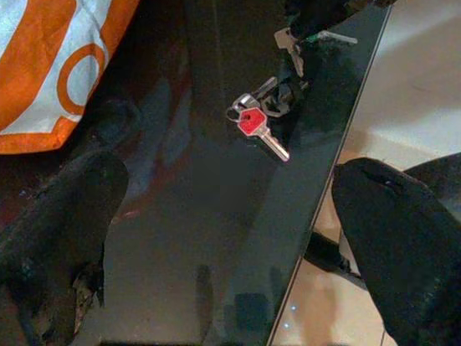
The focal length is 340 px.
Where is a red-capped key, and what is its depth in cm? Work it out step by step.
Position in the image: (253, 120)
Edges: (242, 111), (289, 158)
Apparent span = √((289 − 242)² + (158 − 111)²) = 66 px
Actual span ≈ 5.3 cm
Distance from the camera = focal length × actual span ÷ apparent span = 340 × 5.3 ÷ 66 = 27.3 cm
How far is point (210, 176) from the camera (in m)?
0.270
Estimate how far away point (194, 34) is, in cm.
32.7
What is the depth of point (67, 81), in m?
0.254
